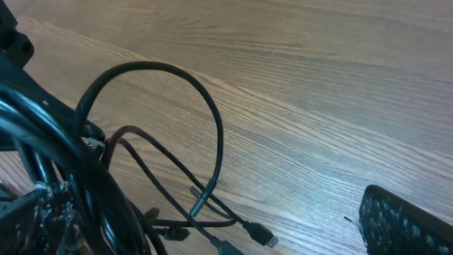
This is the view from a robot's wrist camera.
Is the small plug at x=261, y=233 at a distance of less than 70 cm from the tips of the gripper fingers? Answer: yep
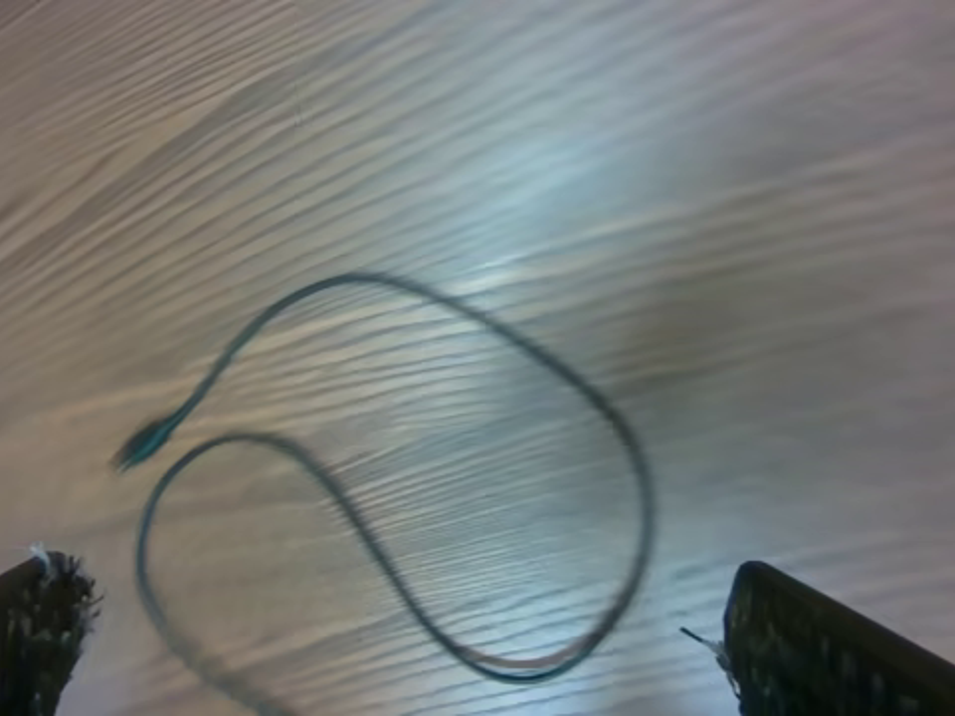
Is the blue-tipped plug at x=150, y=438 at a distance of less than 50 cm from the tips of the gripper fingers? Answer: yep
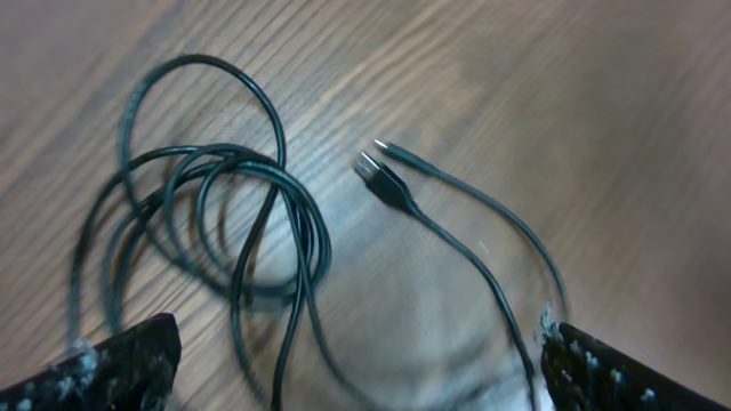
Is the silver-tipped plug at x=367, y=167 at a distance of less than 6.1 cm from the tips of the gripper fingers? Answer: nope
